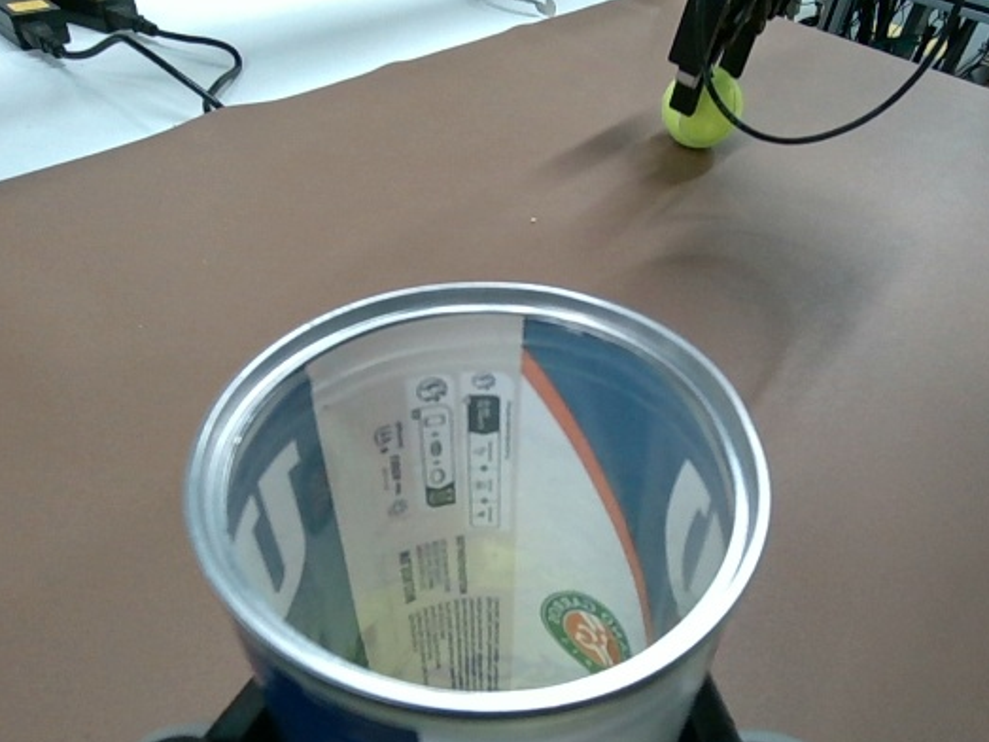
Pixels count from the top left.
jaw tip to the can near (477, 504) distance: 4.8 cm
